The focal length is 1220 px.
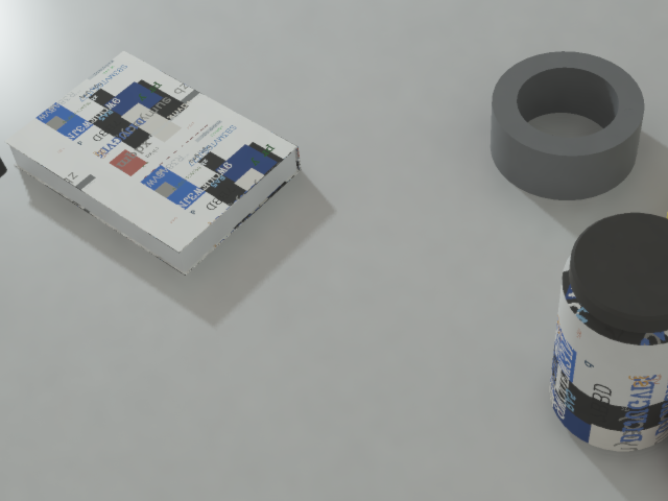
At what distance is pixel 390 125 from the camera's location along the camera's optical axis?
3.207ft

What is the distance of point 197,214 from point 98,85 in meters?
0.172

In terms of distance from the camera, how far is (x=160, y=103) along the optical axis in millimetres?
974

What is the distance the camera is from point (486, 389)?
812mm

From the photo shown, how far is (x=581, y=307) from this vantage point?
694 mm

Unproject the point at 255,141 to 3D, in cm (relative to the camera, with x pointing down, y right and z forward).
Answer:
(-8.4, -6.0, 93.9)

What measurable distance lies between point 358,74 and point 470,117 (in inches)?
4.17

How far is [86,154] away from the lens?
943 mm

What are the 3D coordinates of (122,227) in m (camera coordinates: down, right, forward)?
(-0.018, -0.158, 0.917)

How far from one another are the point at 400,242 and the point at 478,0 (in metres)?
0.284

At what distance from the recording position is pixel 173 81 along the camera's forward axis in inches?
38.95

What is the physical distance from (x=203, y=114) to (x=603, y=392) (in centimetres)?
40.4

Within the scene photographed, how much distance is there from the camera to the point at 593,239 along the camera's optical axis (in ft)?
2.312

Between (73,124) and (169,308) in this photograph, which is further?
(73,124)

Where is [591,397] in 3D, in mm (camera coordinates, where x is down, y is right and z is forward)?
(89, 156, 735)

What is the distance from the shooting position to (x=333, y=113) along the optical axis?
99.1 cm

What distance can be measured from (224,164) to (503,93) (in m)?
0.218

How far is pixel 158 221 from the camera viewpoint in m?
0.893

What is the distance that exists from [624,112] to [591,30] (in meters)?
0.157
